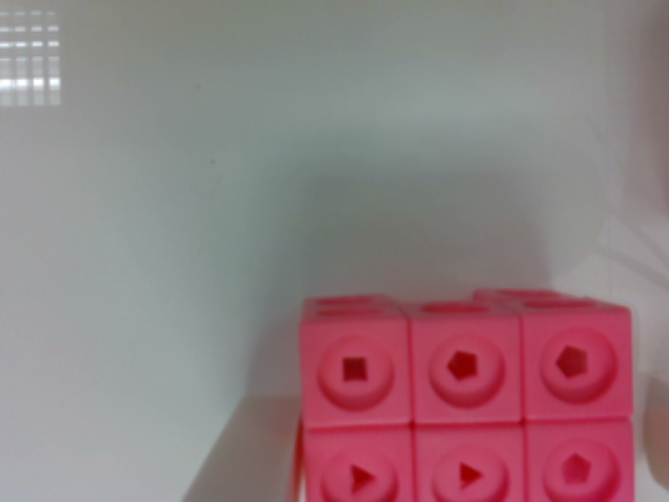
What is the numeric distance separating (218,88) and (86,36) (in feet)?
0.10

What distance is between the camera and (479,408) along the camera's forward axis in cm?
11.3

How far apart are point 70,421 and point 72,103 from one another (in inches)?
2.86

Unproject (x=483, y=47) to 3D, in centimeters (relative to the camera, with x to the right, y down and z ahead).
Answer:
(3.4, -4.7, 14.8)

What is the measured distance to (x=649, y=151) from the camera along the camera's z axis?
150mm

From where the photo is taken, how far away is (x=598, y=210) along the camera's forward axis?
150 mm

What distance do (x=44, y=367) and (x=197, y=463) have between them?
4.1 centimetres

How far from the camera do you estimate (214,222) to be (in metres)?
0.15

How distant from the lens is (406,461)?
0.11m

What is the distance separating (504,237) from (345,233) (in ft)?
0.12

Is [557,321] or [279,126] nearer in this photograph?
[557,321]

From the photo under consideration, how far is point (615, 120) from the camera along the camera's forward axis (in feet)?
0.49

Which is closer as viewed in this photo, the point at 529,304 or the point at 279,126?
the point at 529,304

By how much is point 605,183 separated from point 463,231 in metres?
0.04

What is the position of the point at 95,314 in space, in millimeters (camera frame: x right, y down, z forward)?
(-55, 15, 148)

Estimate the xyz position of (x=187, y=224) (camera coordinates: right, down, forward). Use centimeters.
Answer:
(-3.4, -0.6, 14.8)

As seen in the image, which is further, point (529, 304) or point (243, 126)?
point (243, 126)

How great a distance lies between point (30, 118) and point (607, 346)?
130 millimetres

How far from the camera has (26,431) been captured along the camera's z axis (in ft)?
0.49

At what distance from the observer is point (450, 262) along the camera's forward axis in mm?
150

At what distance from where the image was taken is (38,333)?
0.485 ft
